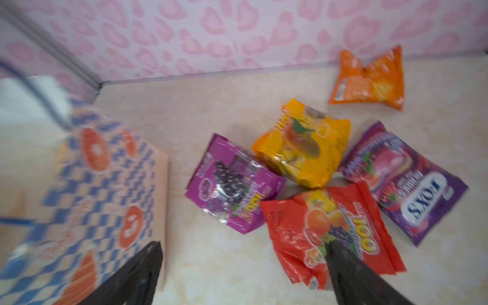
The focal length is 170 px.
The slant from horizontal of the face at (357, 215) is 20°.
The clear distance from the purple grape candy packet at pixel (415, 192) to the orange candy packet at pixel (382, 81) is 4.1 centimeters.
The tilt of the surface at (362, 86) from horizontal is 24°.
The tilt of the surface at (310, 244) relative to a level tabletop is 14°.
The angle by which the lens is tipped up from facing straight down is 28°.
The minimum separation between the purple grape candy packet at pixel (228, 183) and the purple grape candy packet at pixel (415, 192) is 10.5 centimeters.
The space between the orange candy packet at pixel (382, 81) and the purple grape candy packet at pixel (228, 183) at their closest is 20.6 centimeters.
